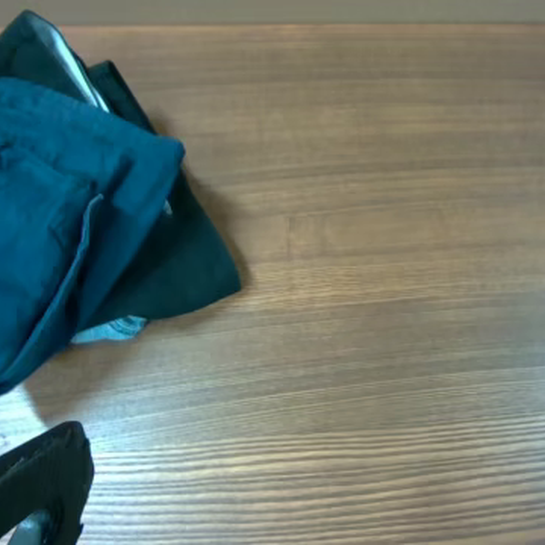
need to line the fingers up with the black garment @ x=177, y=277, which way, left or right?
left

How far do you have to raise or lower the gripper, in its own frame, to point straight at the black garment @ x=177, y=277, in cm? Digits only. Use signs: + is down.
12

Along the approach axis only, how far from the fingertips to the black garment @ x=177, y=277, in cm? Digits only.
32

